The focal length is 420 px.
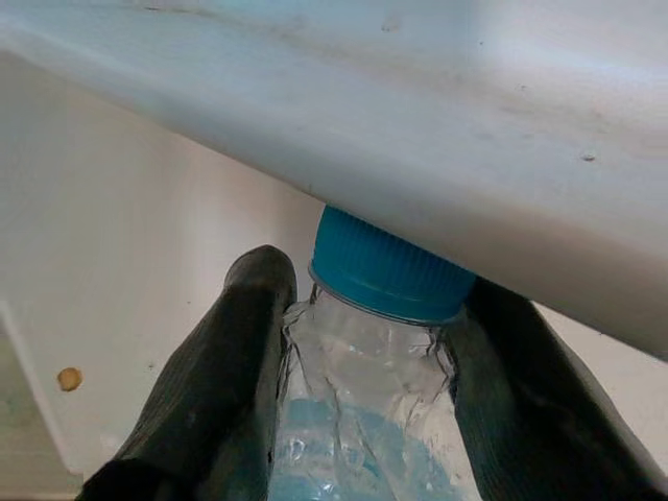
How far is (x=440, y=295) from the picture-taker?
2.89 inches

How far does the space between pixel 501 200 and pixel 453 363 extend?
0.102 ft

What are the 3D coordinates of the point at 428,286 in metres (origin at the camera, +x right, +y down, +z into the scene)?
(0.016, 0.007, 0.073)

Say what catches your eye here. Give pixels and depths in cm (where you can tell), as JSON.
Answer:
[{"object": "clear water bottle", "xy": [359, 419]}, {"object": "blue cap", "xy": [389, 269], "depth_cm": 7.2}]

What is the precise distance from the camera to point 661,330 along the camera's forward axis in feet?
0.230

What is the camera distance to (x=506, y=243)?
76mm

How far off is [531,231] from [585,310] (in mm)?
18

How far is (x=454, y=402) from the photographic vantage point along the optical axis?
82mm

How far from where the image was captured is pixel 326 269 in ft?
0.237

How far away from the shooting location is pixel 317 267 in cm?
7.4

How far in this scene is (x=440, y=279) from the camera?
0.244ft

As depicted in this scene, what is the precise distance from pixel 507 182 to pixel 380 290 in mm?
31

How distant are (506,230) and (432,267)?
15 mm

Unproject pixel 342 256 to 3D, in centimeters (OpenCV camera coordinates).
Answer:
(0.1, 0.2, 7.1)

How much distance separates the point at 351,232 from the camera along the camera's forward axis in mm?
72
